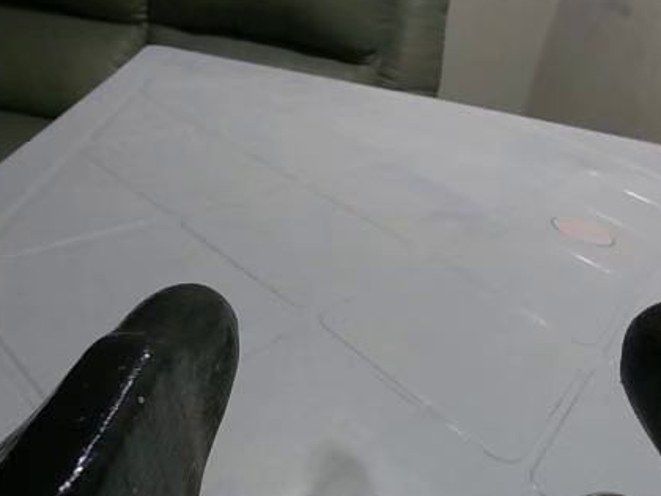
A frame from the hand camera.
1. Is point 180,62 more distant from the camera than 200 centimetres? True or false?
False.
2. Work out how far point 206,63 is from the camera's viewpoint. A rough figure will do. Spell it out.
Seventy-four centimetres.
3. camera to point 177,158 distance pls
A rough figure will do. Spell it out.
Forty-five centimetres.
4. How much farther into the scene does point 158,246 lie than point 641,367? A rough figure will do. Spell it out.
Twenty-four centimetres.
5. Could you estimate how far point 206,166 is from the camera? A rough figure will do. Spell it out.
Forty-five centimetres.
6. Report the depth value at point 52,225. A rough figure will do. Spell it out.
Thirty-three centimetres.
7. Please estimate how far point 641,367 lies from point 180,62. A rough figure will do. Spell it out.
Seventy centimetres.
